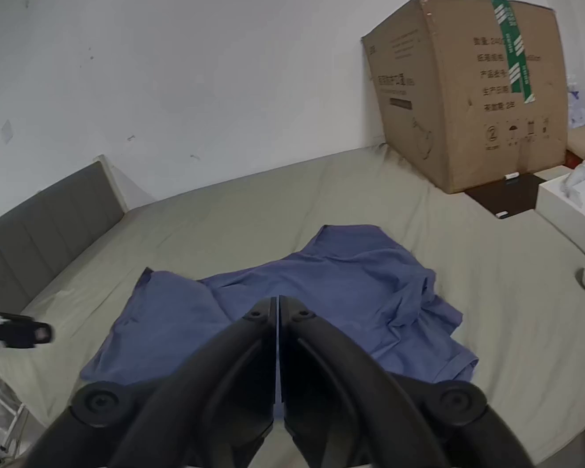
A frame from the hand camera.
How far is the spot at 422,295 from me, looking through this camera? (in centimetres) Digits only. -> 33.0
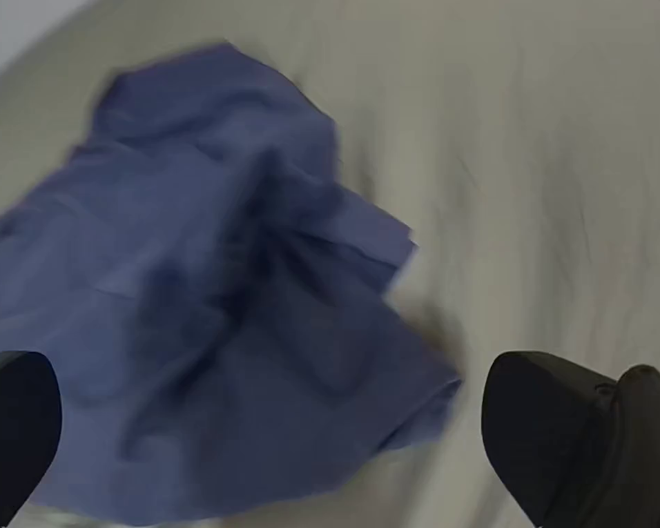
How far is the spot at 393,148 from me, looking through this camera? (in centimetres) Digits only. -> 21.9
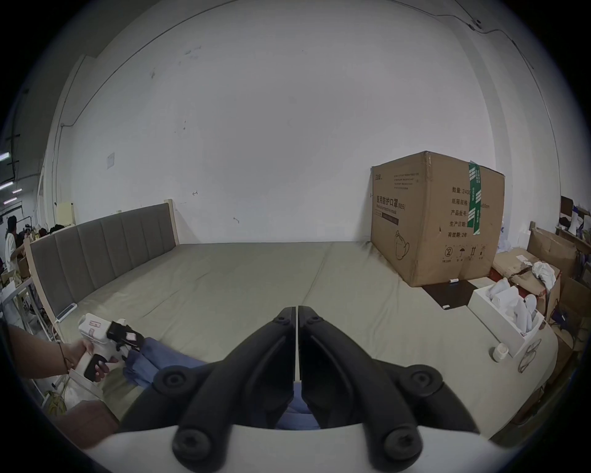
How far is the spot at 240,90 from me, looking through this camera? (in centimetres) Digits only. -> 92.7
